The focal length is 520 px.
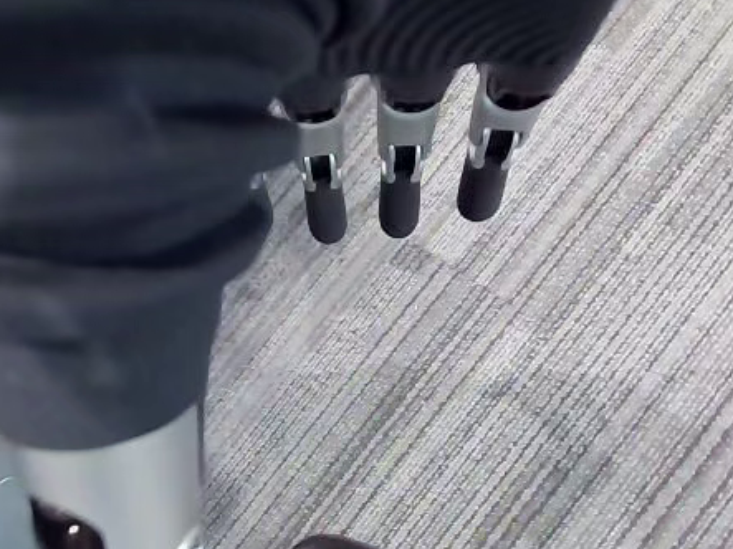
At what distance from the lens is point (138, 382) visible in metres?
0.057

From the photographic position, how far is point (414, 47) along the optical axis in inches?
3.46

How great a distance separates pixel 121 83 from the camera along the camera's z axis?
0.154 ft

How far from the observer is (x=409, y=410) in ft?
1.382

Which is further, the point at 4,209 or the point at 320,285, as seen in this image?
the point at 320,285

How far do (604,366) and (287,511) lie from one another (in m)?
0.273

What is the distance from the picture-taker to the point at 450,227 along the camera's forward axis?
477mm

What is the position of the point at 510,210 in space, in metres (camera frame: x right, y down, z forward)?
(0.123, -0.053, 0.473)

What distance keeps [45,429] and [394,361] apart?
1.284 feet

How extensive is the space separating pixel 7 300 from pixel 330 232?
15.7 centimetres

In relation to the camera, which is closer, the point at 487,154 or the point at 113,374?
the point at 113,374

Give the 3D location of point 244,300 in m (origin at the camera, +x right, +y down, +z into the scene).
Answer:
(-0.116, 0.024, 0.487)

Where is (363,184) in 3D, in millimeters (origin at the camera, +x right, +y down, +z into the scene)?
(-4, -85, 510)

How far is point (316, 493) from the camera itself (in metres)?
0.408

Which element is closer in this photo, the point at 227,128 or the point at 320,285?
the point at 227,128

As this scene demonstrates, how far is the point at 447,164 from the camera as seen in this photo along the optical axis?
19.78 inches

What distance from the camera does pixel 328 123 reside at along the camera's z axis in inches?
6.26

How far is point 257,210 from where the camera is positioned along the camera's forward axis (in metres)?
0.064

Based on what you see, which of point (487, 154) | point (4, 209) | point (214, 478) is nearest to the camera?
point (4, 209)

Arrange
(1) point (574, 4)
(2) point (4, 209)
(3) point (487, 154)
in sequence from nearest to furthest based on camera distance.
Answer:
1. (2) point (4, 209)
2. (1) point (574, 4)
3. (3) point (487, 154)

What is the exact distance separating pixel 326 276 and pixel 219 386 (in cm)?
14.0

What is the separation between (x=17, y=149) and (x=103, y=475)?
39 mm

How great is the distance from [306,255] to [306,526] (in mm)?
239
